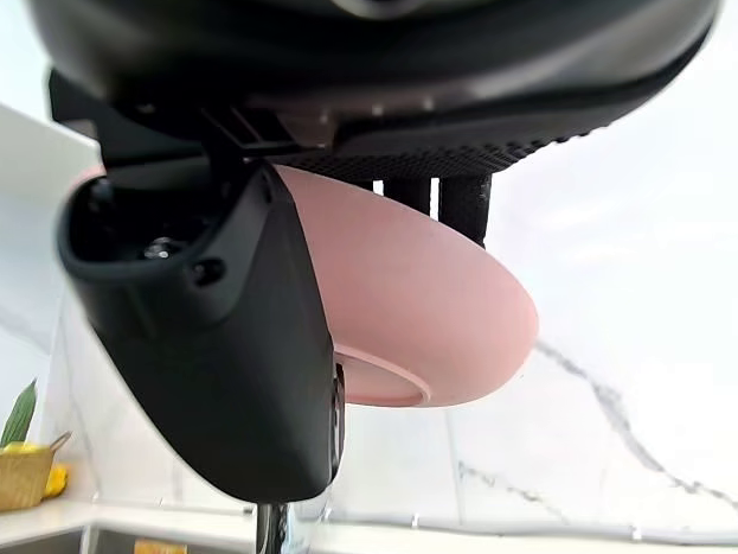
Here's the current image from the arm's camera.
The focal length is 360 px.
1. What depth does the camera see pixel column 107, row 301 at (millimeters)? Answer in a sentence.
Seen from the camera, pixel column 107, row 301 lies at a depth of 44 mm.
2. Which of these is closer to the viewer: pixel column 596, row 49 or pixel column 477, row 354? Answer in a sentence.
In this photo, of pixel column 596, row 49 and pixel column 477, row 354, the one closer to the camera is pixel column 596, row 49.
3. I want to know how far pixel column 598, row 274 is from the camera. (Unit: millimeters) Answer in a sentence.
From where the picture was taken, pixel column 598, row 274 is about 335 mm away.
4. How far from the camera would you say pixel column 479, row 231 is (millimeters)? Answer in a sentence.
The distance between the lens and pixel column 479, row 231 is 112 mm.
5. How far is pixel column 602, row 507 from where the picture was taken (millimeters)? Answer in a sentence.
Pixel column 602, row 507 sits 287 mm from the camera.
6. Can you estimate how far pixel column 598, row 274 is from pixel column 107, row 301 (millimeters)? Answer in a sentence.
Between pixel column 107, row 301 and pixel column 598, row 274, the distance is 384 mm.
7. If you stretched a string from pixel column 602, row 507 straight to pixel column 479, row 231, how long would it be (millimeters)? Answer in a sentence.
The real-world distance between pixel column 602, row 507 and pixel column 479, row 231 is approximately 312 mm.
